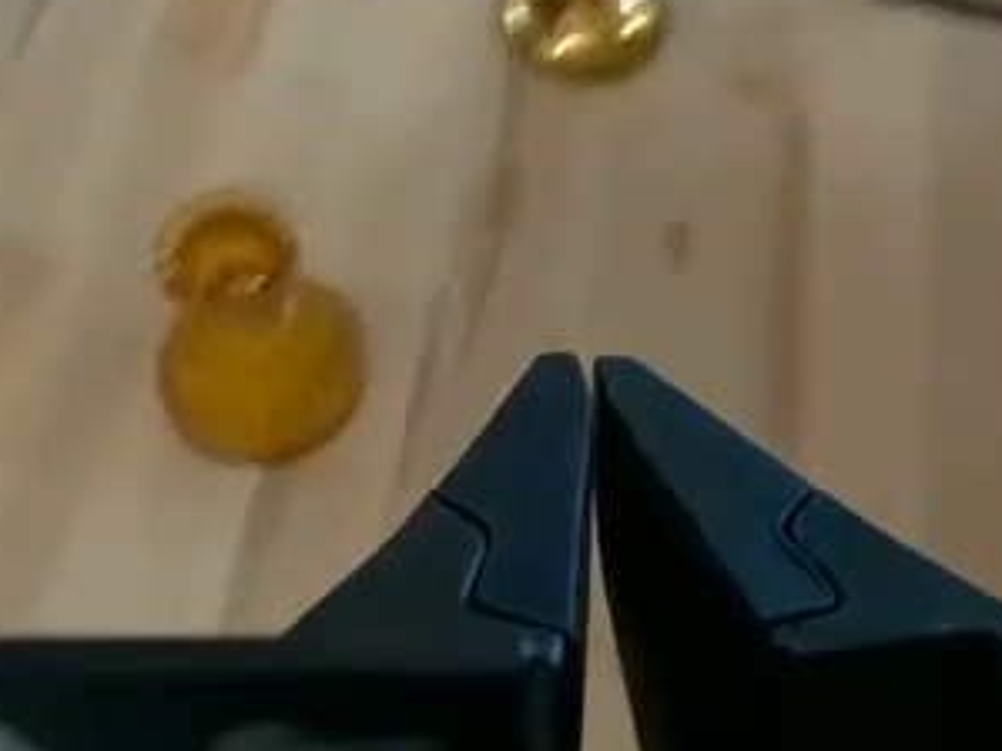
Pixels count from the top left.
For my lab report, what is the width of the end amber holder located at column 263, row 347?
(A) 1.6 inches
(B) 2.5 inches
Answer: B
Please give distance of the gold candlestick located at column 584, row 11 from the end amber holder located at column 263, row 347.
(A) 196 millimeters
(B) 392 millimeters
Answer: A
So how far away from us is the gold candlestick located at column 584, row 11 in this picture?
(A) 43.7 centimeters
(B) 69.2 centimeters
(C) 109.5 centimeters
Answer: A
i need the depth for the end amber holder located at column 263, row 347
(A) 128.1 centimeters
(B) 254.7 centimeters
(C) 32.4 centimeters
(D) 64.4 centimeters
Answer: C
